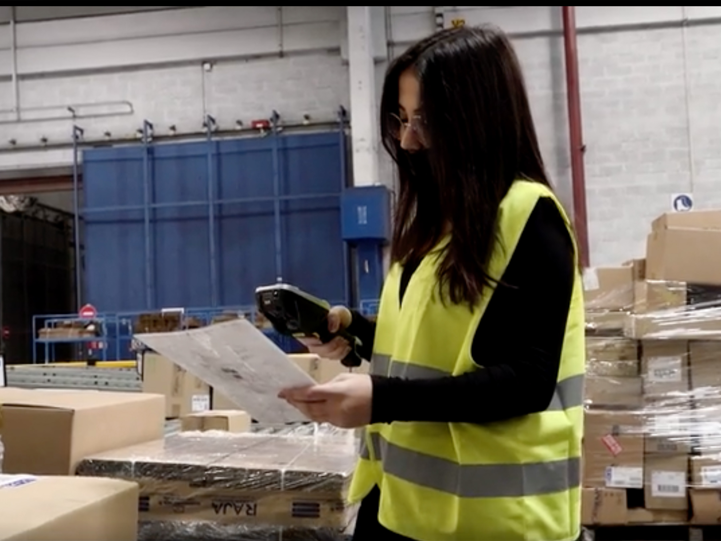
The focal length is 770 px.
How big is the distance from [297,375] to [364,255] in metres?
4.80

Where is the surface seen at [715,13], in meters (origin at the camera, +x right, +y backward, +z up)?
(2.59, -5.62, 1.87)

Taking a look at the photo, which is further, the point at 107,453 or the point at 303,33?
the point at 303,33

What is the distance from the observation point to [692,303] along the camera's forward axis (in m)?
3.04

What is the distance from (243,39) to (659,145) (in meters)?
3.41

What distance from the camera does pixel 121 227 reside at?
649 cm

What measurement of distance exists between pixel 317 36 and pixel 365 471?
5.63 metres

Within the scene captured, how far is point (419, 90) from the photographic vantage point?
1005 mm

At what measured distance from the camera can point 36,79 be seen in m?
6.70

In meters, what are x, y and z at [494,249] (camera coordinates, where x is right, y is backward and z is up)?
(0.16, -0.94, 0.03)

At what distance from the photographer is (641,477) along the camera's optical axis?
3.17m

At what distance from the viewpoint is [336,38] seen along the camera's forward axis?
6.29 m

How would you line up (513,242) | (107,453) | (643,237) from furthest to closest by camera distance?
(643,237)
(107,453)
(513,242)

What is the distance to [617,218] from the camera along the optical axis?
573cm

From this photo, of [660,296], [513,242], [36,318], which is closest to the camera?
[513,242]

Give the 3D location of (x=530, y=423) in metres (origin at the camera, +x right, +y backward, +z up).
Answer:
(0.20, -0.92, -0.18)

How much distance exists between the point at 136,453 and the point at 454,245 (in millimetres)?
1305

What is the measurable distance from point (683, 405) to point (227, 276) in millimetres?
4019

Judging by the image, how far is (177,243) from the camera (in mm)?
6422

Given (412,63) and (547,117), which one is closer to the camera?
(412,63)

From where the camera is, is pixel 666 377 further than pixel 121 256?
No

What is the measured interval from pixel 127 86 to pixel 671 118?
4.41m

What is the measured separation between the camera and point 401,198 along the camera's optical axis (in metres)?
1.19
